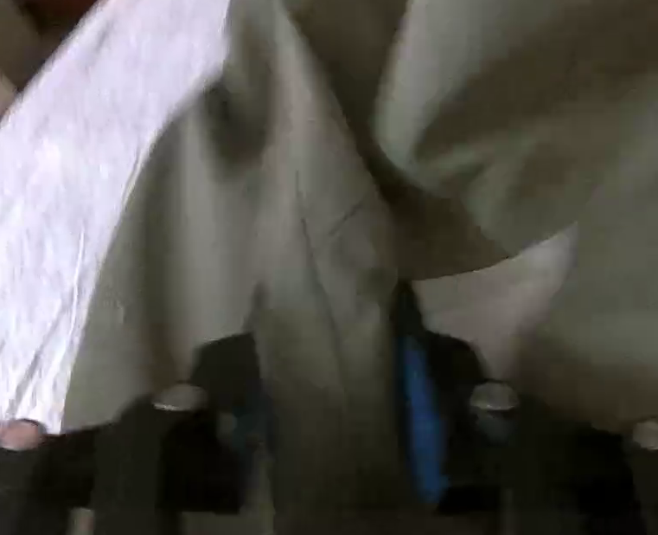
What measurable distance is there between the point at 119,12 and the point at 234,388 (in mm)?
434

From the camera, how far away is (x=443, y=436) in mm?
75

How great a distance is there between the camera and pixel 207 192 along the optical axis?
0.19 metres

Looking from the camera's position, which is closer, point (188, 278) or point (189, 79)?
point (188, 278)

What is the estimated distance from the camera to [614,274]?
0.15m

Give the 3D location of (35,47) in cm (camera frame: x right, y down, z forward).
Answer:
(-123.0, -85.5, 183.0)

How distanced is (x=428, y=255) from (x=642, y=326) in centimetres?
7.5

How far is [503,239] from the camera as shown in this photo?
0.547 ft

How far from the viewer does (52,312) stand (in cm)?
27.5

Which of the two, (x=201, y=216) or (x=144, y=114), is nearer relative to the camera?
(x=201, y=216)

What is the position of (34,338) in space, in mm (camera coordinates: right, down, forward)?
(-166, 47, 271)

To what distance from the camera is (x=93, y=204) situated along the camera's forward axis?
0.30 m

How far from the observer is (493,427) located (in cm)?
7.5

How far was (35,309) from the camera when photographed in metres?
0.28

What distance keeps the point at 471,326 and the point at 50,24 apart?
2.23 metres

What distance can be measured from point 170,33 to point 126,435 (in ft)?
1.19

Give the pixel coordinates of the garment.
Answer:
(589, 40)

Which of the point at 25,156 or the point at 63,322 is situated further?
the point at 25,156
